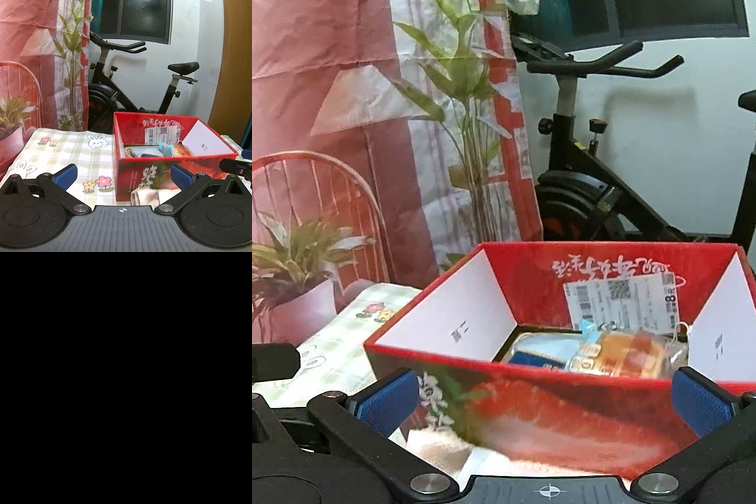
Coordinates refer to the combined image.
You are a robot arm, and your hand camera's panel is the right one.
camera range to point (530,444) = 26 cm.
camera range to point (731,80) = 98 cm.
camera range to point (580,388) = 22 cm.
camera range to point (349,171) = 69 cm.
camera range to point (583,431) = 23 cm.
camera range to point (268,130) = 55 cm.
